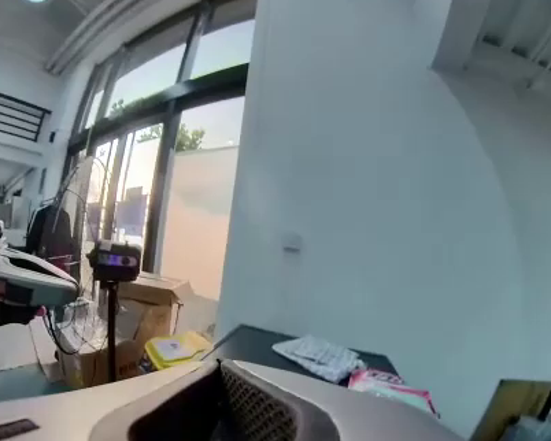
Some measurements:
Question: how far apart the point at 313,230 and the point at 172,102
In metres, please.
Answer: 1.97 meters

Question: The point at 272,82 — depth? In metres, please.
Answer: 1.28 meters

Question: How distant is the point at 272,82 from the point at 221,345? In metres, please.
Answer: 1.48 meters

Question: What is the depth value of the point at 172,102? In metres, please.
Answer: 1.90 meters

